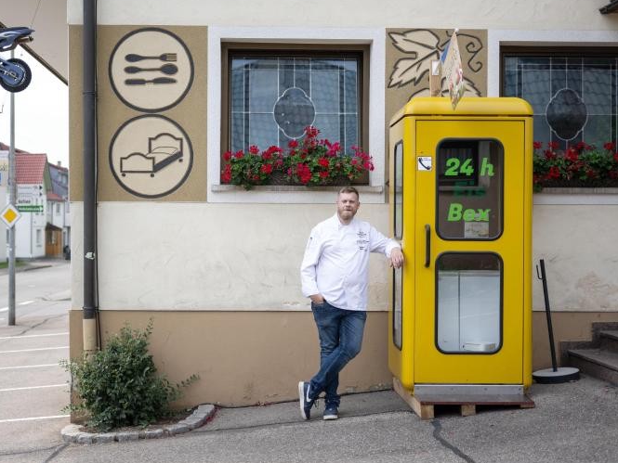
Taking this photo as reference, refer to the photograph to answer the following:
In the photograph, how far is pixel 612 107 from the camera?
7.89m

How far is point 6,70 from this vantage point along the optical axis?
7.91 metres

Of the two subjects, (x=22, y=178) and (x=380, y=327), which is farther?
(x=22, y=178)

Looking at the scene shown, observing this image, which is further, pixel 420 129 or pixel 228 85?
pixel 228 85

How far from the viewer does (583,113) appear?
787 cm

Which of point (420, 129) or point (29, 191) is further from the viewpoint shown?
point (29, 191)

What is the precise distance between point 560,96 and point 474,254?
2.35 metres

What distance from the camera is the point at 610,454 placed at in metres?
5.16

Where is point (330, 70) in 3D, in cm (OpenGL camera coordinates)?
(21, 157, -786)

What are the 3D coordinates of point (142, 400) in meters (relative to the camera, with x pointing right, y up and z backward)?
(-1.44, -1.46, -6.95)

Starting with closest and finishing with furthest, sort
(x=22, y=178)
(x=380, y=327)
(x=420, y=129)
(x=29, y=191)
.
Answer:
(x=420, y=129), (x=380, y=327), (x=29, y=191), (x=22, y=178)

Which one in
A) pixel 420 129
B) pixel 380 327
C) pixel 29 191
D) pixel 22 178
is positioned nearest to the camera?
pixel 420 129

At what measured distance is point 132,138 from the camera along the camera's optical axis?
7.45m

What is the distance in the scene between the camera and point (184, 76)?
7.51 m

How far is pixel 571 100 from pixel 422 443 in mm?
3913

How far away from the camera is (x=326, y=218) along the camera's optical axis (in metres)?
7.53

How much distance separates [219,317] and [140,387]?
100 cm

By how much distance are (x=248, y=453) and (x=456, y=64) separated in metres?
3.19

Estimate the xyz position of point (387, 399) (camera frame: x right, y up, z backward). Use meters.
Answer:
(0.69, -1.49, -7.16)

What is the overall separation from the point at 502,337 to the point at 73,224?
12.9ft

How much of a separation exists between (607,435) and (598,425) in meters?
0.24

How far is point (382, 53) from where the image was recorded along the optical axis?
24.7 ft

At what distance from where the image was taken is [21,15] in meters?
9.28
